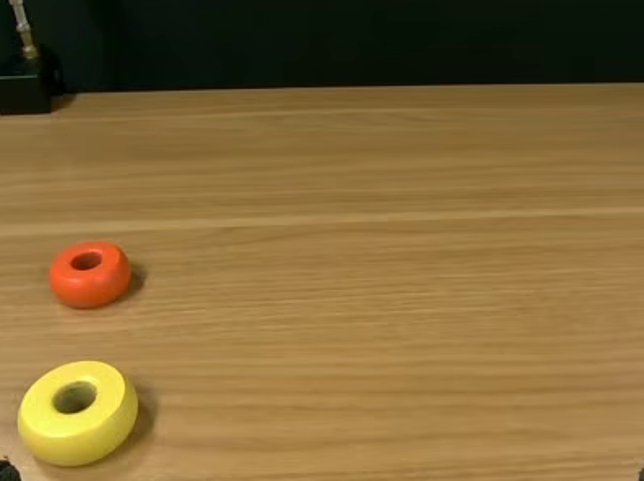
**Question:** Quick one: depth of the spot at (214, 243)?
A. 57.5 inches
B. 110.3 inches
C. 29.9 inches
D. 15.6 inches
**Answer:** D. 15.6 inches

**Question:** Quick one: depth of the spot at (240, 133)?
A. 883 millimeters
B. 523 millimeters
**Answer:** B. 523 millimeters

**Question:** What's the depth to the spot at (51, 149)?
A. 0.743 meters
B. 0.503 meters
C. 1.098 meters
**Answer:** B. 0.503 meters

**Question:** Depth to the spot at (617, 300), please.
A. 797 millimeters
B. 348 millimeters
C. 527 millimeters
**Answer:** B. 348 millimeters

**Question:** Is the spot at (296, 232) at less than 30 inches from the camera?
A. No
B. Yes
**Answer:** B. Yes

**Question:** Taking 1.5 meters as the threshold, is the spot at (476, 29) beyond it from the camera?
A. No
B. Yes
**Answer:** A. No

